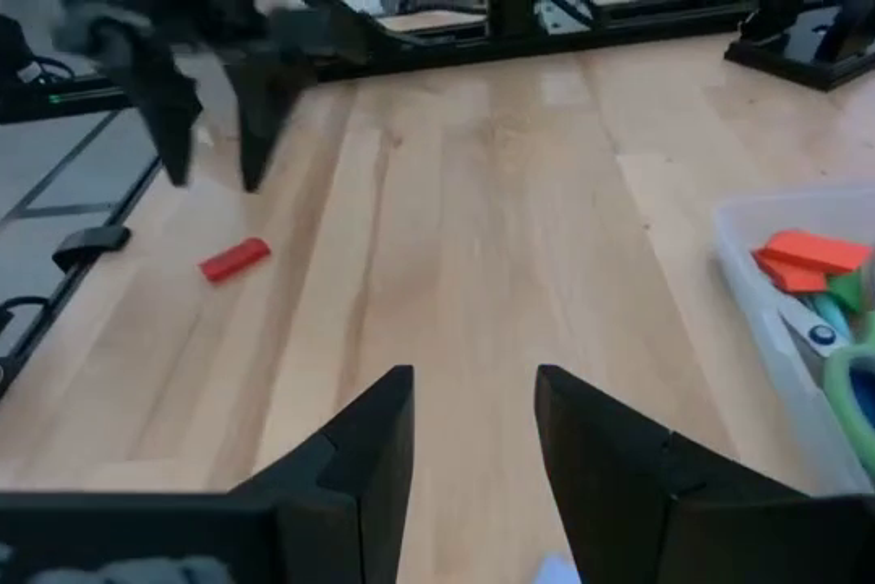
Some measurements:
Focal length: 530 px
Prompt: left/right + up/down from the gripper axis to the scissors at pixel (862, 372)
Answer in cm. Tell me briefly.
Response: Go 18.0cm right and 5.4cm down.

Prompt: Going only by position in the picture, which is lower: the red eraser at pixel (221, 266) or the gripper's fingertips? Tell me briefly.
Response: The gripper's fingertips are lower in the picture.

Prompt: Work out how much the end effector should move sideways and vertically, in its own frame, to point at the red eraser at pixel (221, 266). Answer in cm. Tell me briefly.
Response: It's 15.7cm left and 5.8cm down in the gripper's frame.

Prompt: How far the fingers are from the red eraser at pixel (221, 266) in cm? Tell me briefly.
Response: It's 31.4cm.

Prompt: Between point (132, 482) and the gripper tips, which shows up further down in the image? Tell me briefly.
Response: Point (132, 482) is further down in the image.

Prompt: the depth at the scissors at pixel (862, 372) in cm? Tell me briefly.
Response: Roughly 22.5cm.

